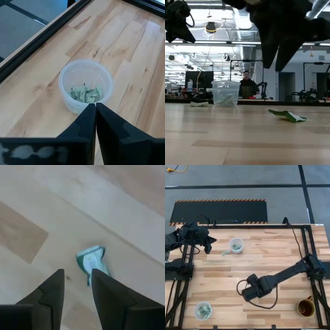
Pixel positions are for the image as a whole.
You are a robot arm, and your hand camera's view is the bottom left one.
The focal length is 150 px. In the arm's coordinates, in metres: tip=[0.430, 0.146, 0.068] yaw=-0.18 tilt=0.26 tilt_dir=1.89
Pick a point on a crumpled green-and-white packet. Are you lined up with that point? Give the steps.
Crumpled green-and-white packet: pixel (91, 262)
Where the gripper would land: (80, 257)
Offset right in the image ≈ 0.013 m
Offset up in the image ≈ -0.006 m
Image right, in the arm's axes = (cos(yaw), sin(yaw)) = (cos(-0.18), sin(-0.18)) = (0.984, -0.179)
Image up, in the arm's axes = (-sin(yaw), cos(yaw)) = (0.179, 0.984)
Move = offset right * image right + offset up * image up = 0.013 * (0.984, -0.179) + (-0.006) * (0.179, 0.984) = (0.012, -0.008) m
Target = tip + move = (0.430, 0.146) + (0.012, -0.008) = (0.442, 0.138) m
Length of the move = sqrt(0.012^2 + (-0.008)^2) = 0.014 m
Lined up (within 0.02 m)? 0.014 < 0.02, so yes
